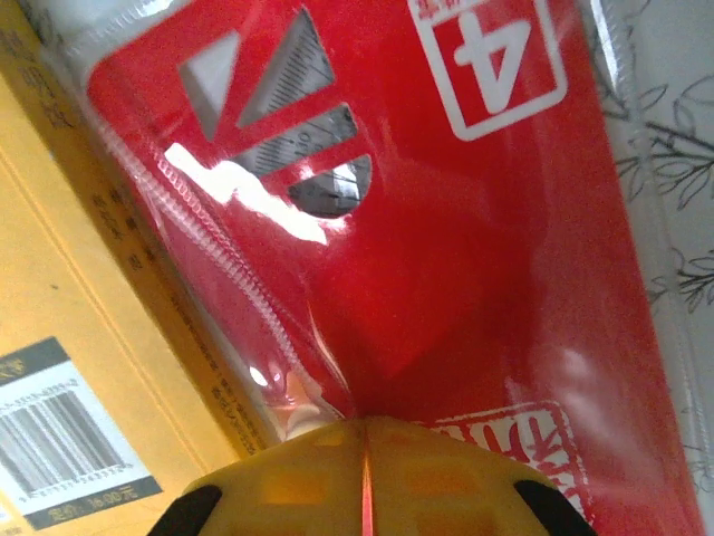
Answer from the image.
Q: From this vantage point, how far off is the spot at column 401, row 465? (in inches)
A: 2.7 inches
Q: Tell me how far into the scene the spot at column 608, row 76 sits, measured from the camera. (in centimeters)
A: 6.8 centimeters
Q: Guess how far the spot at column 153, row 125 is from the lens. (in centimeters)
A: 7.6 centimeters
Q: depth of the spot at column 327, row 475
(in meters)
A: 0.066 meters
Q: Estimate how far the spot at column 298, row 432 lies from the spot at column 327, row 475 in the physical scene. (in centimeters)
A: 3.0 centimeters
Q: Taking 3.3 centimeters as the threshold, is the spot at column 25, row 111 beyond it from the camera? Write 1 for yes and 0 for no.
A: 1
